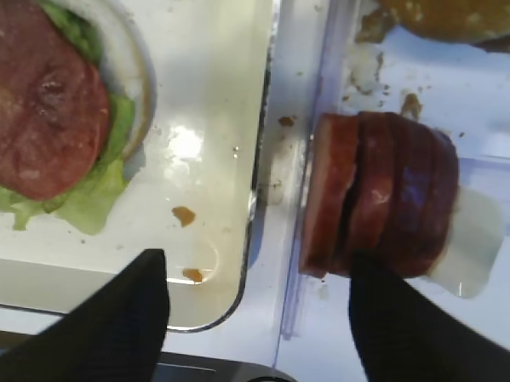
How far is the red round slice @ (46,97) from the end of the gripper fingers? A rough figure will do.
11 cm
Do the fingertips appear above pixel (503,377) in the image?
yes
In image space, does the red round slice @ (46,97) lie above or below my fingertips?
above
